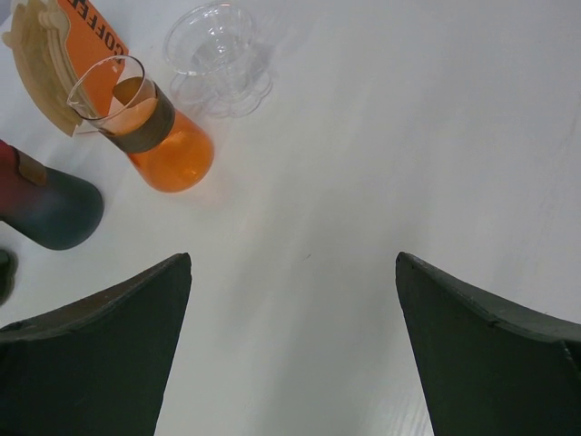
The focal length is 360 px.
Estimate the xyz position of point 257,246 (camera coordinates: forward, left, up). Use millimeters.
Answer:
(361, 38, -27)

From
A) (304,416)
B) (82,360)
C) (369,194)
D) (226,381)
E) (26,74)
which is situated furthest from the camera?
(26,74)

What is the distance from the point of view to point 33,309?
1.284 ft

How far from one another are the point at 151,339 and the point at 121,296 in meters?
0.021

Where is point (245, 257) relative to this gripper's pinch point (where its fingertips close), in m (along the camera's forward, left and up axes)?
(0.210, 0.048, -0.021)

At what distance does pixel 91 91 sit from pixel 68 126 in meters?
0.184

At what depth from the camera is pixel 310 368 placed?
30.9cm

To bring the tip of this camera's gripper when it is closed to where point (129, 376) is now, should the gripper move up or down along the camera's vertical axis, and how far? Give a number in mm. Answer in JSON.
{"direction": "down", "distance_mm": 25}

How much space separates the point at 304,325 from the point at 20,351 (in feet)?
0.920

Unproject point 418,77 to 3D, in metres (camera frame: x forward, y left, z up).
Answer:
(0.396, -0.138, 0.160)

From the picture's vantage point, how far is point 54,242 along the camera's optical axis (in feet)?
1.292

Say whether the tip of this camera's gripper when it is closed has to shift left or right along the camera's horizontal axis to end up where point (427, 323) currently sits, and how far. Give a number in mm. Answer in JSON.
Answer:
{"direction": "right", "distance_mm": 44}

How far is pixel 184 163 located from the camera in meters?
0.378

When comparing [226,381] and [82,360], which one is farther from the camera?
[226,381]

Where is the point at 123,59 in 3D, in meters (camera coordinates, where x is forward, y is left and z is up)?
(0.322, 0.157, 0.148)

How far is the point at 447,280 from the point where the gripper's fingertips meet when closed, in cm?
6.3

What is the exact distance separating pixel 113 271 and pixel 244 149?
199 millimetres

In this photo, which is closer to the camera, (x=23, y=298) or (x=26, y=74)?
(x=23, y=298)

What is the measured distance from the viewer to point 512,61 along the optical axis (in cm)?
37.7

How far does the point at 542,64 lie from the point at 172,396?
0.498 metres

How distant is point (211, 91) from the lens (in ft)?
1.496

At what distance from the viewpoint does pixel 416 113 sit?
1.244 ft

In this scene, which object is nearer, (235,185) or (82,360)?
(82,360)

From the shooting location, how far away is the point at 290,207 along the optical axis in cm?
36.9

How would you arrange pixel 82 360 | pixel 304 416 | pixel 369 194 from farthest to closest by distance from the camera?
pixel 369 194 → pixel 304 416 → pixel 82 360

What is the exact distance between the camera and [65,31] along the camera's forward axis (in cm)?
41.0

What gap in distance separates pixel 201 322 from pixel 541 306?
0.299 meters
